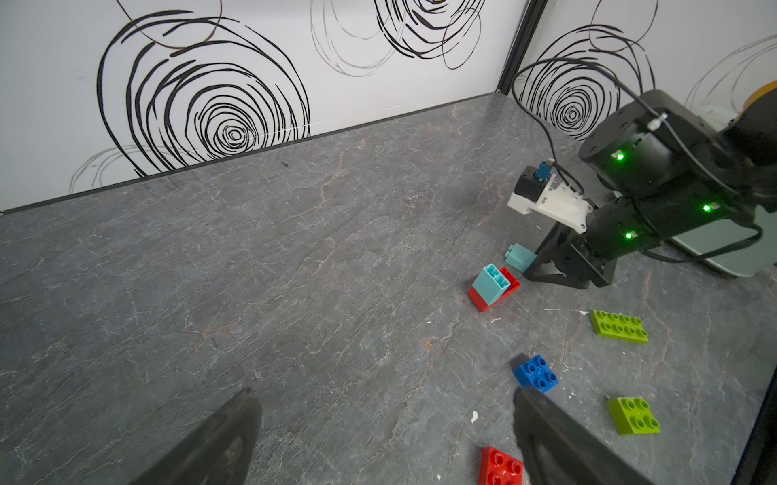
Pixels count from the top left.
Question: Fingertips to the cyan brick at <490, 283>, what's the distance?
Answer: Approximately 26.2 cm

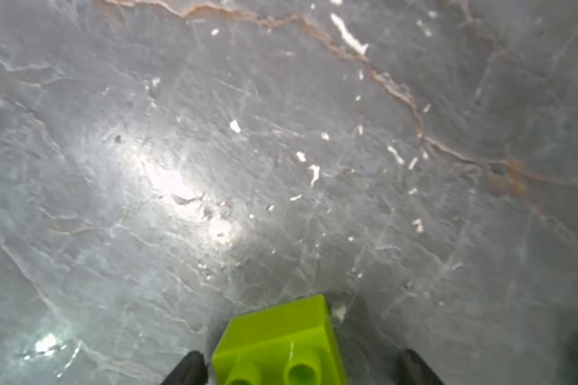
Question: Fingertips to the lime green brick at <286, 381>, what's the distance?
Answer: Approximately 2.1 cm

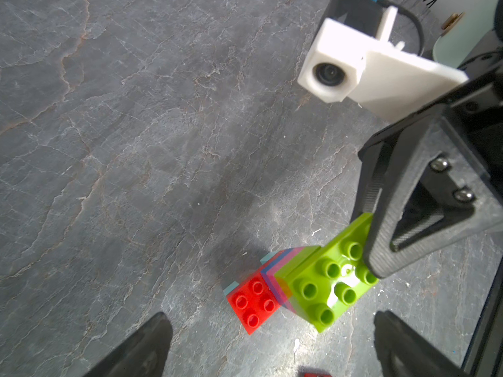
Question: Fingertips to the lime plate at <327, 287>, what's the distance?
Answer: Approximately 3.7 cm

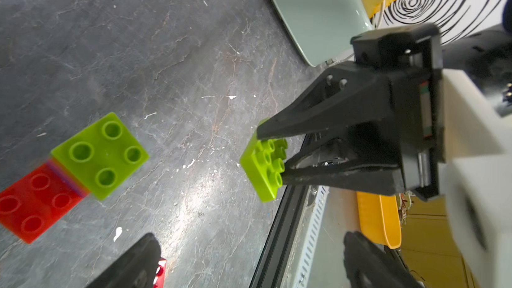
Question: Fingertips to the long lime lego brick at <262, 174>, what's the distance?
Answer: Approximately 3.9 cm

